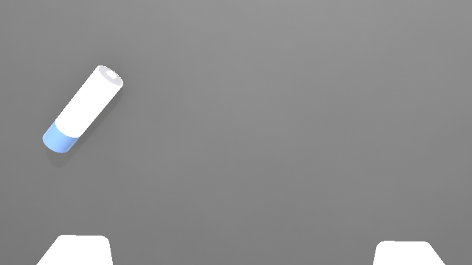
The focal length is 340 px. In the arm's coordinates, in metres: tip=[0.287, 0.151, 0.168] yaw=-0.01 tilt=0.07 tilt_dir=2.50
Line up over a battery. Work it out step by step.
Battery: pixel (82, 109)
Where the gripper would land: (252, 138)
Offset right in the image: about -0.082 m
Offset up in the image: about 0.017 m
Image right, in the arm's axes = (cos(yaw), sin(yaw)) = (cos(-0.01), sin(-0.01)) = (1.000, -0.010)
Image up, in the arm's axes = (-sin(yaw), cos(yaw)) = (0.010, 1.000)
Move = offset right * image right + offset up * image up = -0.082 * (1.000, -0.010) + 0.017 * (0.010, 1.000) = (-0.082, 0.018) m
Target = tip + move = (0.287, 0.151) + (-0.082, 0.018) = (0.205, 0.169) m
Distance to move = sqrt((-0.082)^2 + 0.018^2) = 0.084 m
Lined up before moving (within 0.02 m)? 0.084 >= 0.02, so no
